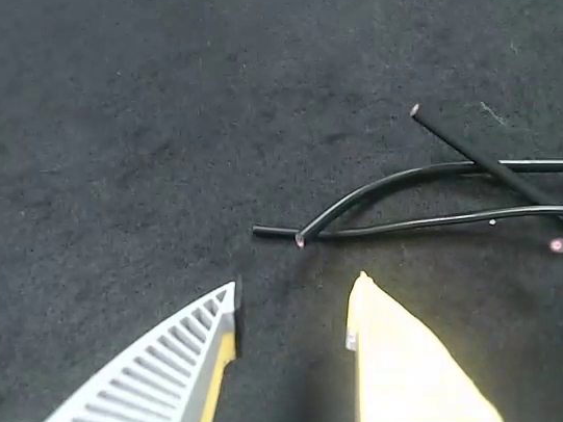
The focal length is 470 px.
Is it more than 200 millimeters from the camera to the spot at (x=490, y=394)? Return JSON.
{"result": false}

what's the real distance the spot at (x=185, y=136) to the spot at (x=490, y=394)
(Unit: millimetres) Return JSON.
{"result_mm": 144}

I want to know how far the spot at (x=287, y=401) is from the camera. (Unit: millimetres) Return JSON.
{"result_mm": 157}

